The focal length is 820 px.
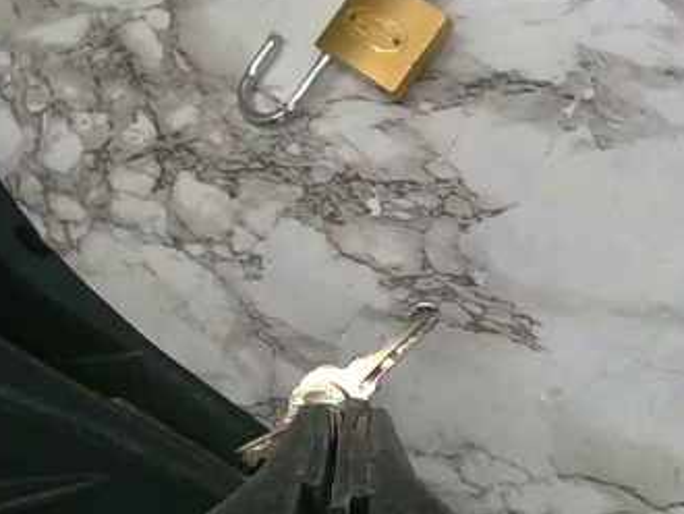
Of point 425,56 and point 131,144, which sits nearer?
point 425,56

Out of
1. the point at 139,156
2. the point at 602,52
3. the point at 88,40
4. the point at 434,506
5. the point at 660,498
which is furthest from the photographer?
the point at 88,40

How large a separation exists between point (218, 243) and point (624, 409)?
7.27 inches

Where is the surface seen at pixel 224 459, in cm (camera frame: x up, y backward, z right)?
(-4.1, -16.2, -2.3)

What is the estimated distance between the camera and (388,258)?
1.084 ft

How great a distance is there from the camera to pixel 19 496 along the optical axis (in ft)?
0.494

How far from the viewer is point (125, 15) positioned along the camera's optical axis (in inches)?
16.92

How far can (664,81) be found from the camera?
311 millimetres

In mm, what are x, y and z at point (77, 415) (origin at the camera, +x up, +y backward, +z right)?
(-28, -145, -47)

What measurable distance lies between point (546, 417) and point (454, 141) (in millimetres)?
118

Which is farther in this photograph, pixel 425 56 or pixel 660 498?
pixel 425 56

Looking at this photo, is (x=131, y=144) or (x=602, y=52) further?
(x=131, y=144)

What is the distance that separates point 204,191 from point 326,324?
9.1 cm

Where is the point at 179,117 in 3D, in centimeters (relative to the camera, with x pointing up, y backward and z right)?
(6.5, -39.5, -7.6)

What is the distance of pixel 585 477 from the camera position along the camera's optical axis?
0.900 ft

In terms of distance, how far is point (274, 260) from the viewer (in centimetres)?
35.0

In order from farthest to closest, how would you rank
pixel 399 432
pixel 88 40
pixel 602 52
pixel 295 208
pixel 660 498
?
pixel 88 40, pixel 295 208, pixel 602 52, pixel 399 432, pixel 660 498

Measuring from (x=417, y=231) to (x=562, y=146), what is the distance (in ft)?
0.214

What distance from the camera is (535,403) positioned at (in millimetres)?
289

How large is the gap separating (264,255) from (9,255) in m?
0.188

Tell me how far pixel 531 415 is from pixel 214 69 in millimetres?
222

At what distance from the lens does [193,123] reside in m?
0.390

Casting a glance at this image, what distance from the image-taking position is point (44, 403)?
14.3 cm
